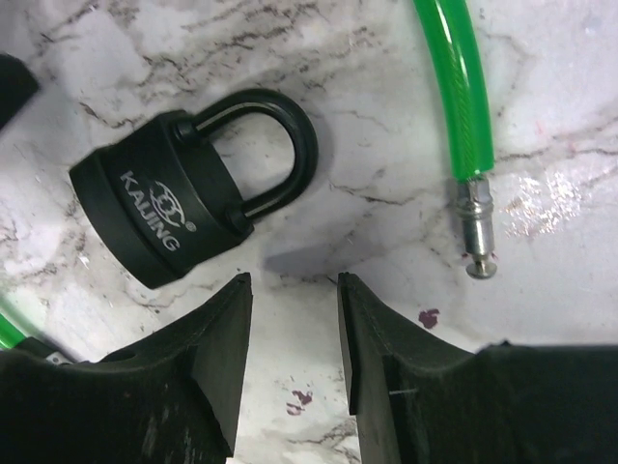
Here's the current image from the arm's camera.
Measured in 3D, the distance from point x=579, y=245 to the small black padlock at x=165, y=222 is 13.8 centimeters.
Measured in 3D, the distance from point x=361, y=129 to point x=156, y=173 is 7.0 centimeters.
Measured in 3D, the distance from point x=104, y=293 to point x=388, y=43 is 18.3 centimeters.
Measured in 3D, the distance from point x=486, y=74 to point x=203, y=283 is 14.0 centimeters.
Point x=361, y=129 has a depth from the camera of 12.7 centimeters.
The camera is separated from point x=104, y=293 by 20.0 centimeters.
The small black padlock at x=165, y=222 is at a depth of 13.2 centimeters.
